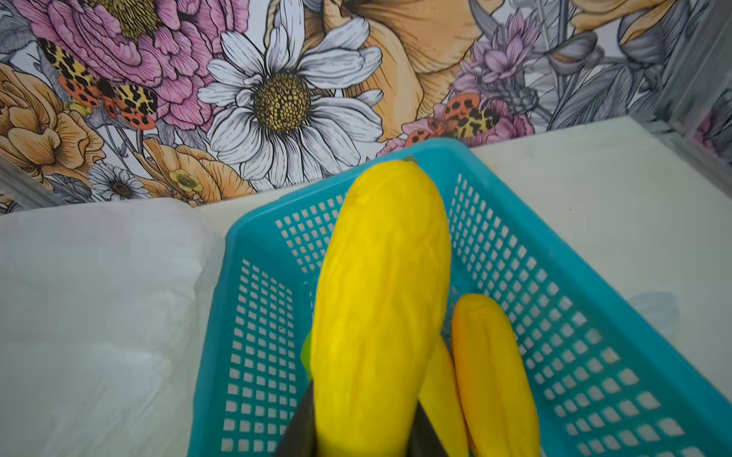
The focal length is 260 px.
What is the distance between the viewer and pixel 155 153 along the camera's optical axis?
0.51 meters

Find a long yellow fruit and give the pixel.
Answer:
(381,301)

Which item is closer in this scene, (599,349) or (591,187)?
(599,349)

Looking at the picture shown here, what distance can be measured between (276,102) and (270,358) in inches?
14.41

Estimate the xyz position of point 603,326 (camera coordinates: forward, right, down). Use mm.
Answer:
(141, 135, 45)

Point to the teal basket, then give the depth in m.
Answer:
(593, 316), 0.146 m

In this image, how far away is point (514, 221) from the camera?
0.19 meters

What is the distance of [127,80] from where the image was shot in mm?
409

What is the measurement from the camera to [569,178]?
33.2 cm

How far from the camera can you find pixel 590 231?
0.28 meters

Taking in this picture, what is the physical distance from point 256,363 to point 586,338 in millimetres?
242

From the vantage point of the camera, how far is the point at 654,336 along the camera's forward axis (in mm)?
128

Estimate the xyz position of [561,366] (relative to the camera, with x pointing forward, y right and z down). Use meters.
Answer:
(0.176, 0.140, 0.082)

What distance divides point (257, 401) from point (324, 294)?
0.612ft

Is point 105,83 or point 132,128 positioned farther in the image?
point 132,128

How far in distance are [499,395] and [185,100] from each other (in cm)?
55.9

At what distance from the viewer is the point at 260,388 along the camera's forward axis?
21.5 cm

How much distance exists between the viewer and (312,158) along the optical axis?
0.49 m

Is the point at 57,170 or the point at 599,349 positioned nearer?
the point at 599,349
